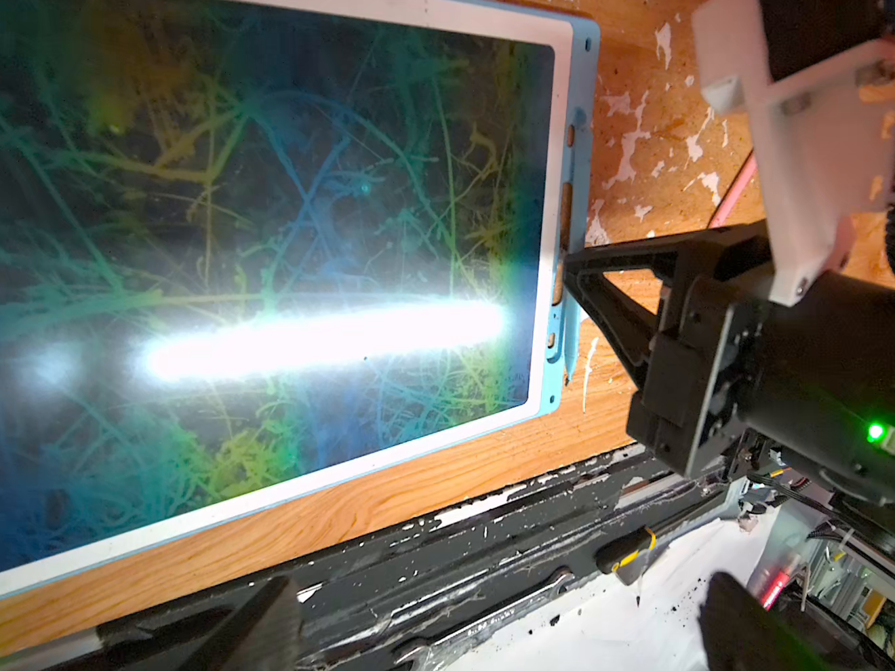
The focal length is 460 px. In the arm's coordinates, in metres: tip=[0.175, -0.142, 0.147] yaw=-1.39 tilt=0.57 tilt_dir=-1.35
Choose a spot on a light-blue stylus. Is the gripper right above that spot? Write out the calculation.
Light-blue stylus: pixel (570, 326)
Going straight down, the gripper lands at: (334, 350)
Offset right in the image ≈ 0.130 m
Offset up in the image ≈ -0.021 m (as if seen from straight overhead; perspective puts the point's pixel above the landing spot)
Image right, in the arm's axes = (cos(yaw), sin(yaw)) = (cos(-1.39), sin(-1.39)) = (0.180, -0.984)
Image up, in the arm's axes = (-sin(yaw), cos(yaw)) = (0.984, 0.180)
Move = offset right * image right + offset up * image up = 0.130 * (0.180, -0.984) + (-0.021) * (0.984, 0.180) = (0.003, -0.132) m
New position = tip + move = (0.175, -0.142) + (0.003, -0.132) = (0.178, -0.274) m
Distance to move = sqrt(0.003^2 + (-0.132)^2) = 0.132 m
Lined up (within 0.02 m)? 0.132 >= 0.02, so no
